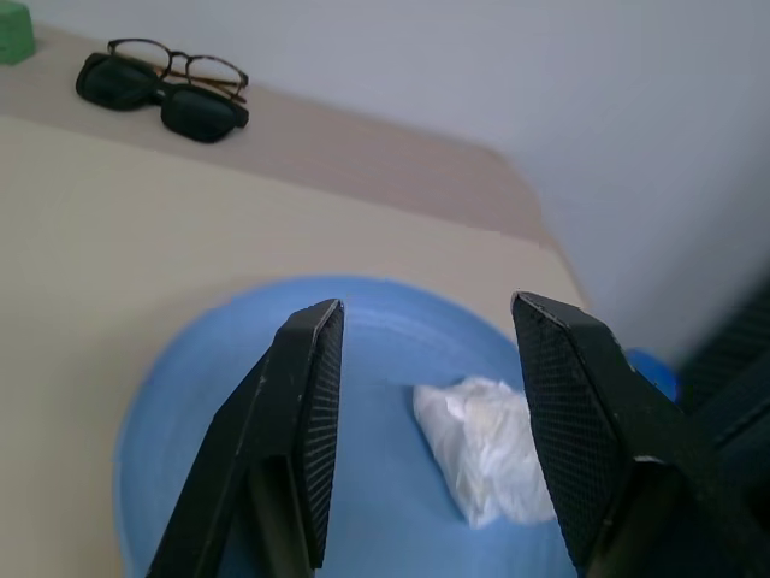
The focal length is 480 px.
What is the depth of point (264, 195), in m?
0.359
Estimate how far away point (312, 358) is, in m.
0.073
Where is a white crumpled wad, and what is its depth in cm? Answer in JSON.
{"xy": [481, 443], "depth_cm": 20.4}
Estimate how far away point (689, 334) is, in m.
0.882
